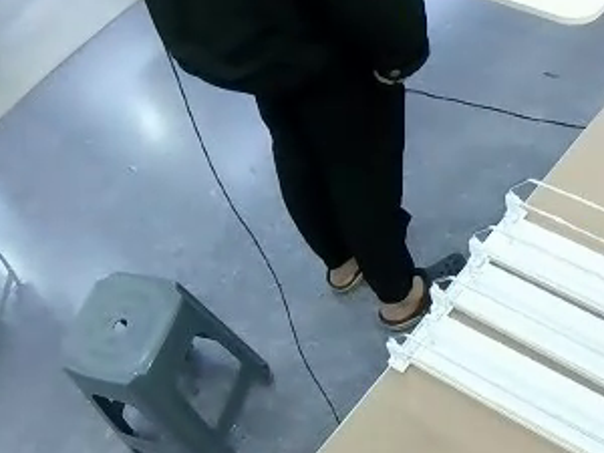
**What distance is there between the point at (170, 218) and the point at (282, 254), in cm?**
It comes to 46.0 cm.

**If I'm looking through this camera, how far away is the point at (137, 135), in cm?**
Roughly 268.1 cm.

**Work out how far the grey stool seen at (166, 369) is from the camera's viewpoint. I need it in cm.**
The camera is 149.8 cm from the grey stool seen at (166, 369).

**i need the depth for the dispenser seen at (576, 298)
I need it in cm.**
I'd say 72.0 cm.

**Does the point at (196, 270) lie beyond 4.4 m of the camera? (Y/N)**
N

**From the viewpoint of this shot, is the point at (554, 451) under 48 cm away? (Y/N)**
N

